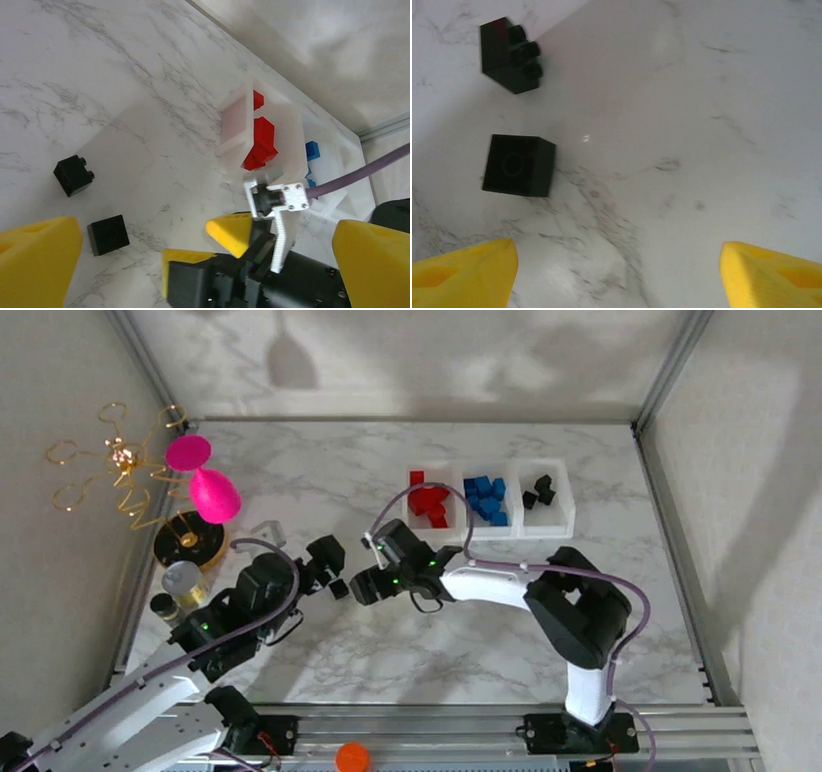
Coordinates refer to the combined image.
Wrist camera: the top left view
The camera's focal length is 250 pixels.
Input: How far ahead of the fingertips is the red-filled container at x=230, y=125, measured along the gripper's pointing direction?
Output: 30.8 cm.
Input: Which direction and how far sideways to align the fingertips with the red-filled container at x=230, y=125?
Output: Right by 3.7 cm.
